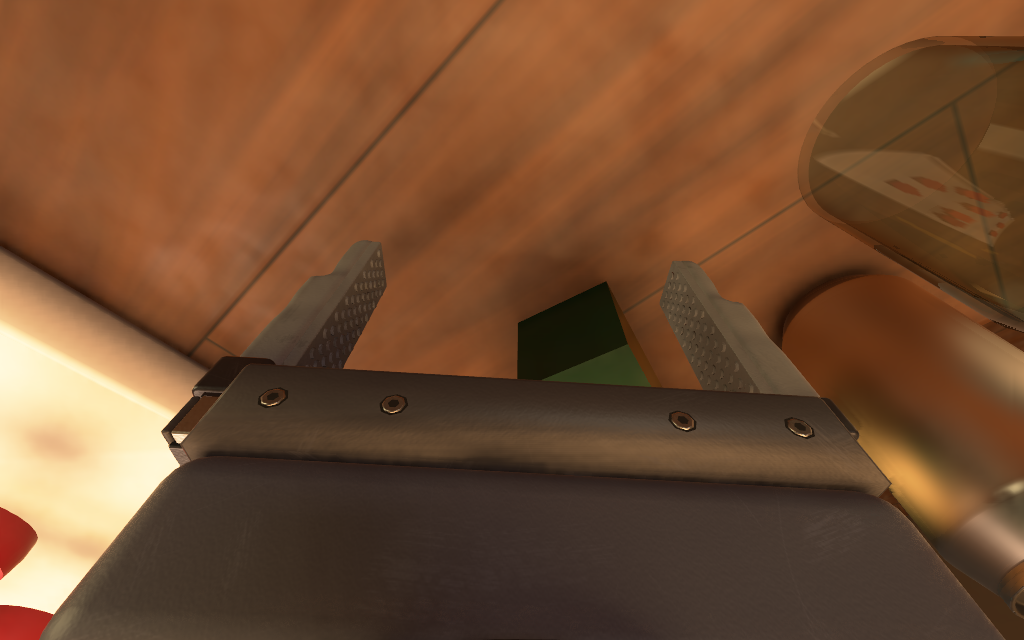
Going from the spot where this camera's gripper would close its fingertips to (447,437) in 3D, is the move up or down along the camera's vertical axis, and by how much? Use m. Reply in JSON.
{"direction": "down", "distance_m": 0.037}

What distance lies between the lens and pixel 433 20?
13.8cm

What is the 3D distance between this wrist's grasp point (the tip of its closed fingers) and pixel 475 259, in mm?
35

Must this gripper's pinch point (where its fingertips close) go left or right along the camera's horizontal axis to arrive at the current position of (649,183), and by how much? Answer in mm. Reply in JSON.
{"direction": "right", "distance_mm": 51}

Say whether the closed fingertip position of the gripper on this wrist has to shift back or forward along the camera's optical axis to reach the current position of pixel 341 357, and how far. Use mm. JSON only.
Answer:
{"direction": "back", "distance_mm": 38}

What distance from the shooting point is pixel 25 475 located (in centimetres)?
27.8

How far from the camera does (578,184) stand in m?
0.17

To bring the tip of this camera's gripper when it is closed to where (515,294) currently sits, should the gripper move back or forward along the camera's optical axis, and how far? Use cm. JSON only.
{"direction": "forward", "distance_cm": 3.6}

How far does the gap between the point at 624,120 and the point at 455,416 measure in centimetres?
13.5

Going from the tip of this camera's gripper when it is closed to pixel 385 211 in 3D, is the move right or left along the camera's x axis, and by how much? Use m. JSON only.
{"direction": "left", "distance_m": 0.059}

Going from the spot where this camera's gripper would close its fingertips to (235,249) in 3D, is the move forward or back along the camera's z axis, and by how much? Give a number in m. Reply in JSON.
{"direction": "forward", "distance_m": 0.025}

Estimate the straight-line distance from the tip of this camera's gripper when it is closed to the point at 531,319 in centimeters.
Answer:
4.5

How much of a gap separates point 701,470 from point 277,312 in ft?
0.68

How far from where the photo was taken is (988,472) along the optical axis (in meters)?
0.11

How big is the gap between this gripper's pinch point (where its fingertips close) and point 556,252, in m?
0.03

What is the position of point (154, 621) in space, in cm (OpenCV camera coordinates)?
(-3.8, 3.2, 4.4)

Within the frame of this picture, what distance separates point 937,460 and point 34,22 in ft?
1.07

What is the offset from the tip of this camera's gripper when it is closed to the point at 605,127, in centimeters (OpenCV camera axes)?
(3.0, -5.5, -0.7)

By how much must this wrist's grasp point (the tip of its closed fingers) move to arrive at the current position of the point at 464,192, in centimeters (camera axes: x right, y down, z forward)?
(-2.5, -3.5, 0.8)

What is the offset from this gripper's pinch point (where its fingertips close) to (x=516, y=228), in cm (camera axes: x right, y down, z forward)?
(-0.3, -2.2, 1.7)
